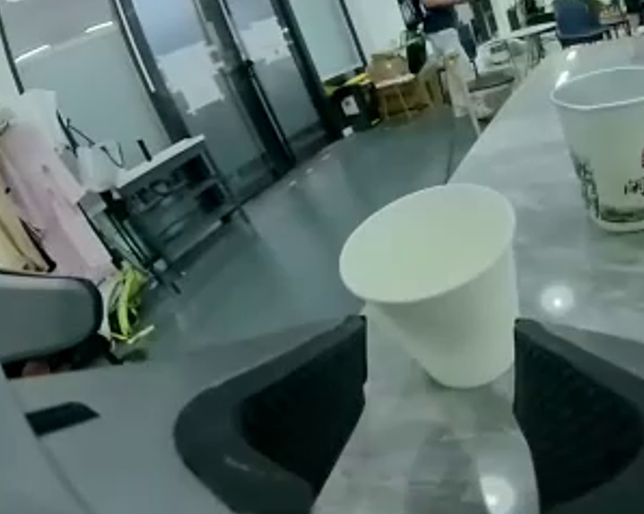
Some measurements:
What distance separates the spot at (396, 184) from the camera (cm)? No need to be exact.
Its depth is about 209 centimetres.
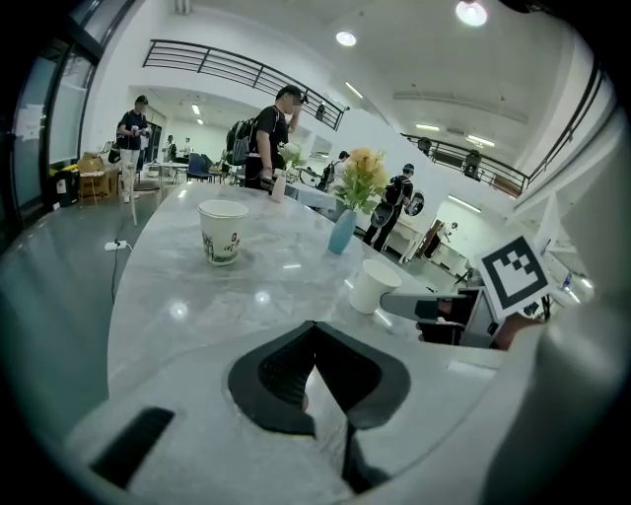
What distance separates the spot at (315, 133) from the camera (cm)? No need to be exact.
Its depth is about 407 centimetres.
